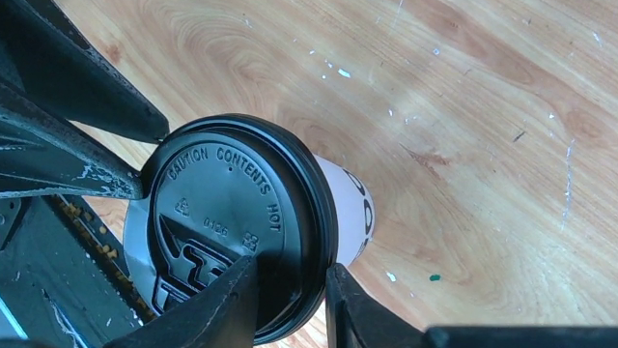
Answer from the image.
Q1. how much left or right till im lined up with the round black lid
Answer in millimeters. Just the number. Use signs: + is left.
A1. 17

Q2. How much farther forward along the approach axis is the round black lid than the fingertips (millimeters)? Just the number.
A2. 16

